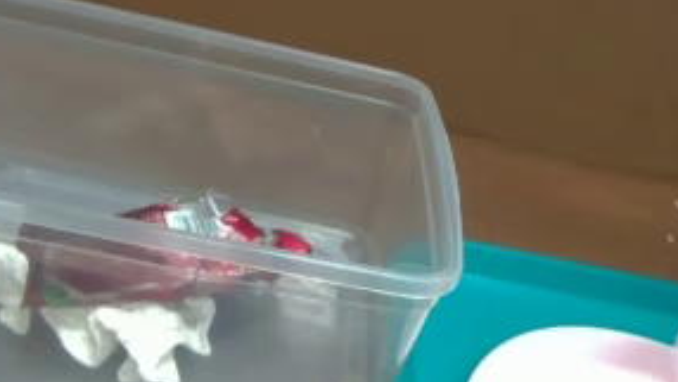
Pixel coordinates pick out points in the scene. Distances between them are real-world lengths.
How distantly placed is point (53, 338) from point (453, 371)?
18.6 cm

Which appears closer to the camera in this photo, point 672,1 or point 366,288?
point 366,288

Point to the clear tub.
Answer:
[397,243]

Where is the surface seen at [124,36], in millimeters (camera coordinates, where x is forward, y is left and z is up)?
(394, 109, 78)

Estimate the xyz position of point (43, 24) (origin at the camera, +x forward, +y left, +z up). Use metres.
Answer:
(0.392, 0.149, 0.084)

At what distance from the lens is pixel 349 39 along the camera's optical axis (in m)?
0.60

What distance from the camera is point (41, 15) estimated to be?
390 mm

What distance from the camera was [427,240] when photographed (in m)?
0.29

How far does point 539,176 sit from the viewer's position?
0.60 meters

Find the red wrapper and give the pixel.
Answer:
(195, 221)

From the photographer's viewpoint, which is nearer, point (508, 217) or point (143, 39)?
point (143, 39)

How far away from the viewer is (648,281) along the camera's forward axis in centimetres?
45.8

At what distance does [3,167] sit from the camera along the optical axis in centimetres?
43.0

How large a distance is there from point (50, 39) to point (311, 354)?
0.23 m

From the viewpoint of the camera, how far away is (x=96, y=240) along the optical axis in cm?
24.6

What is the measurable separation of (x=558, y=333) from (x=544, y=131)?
0.28 metres

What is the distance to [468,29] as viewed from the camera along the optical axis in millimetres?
592

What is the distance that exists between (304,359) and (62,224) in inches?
3.88

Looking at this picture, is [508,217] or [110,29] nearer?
[110,29]
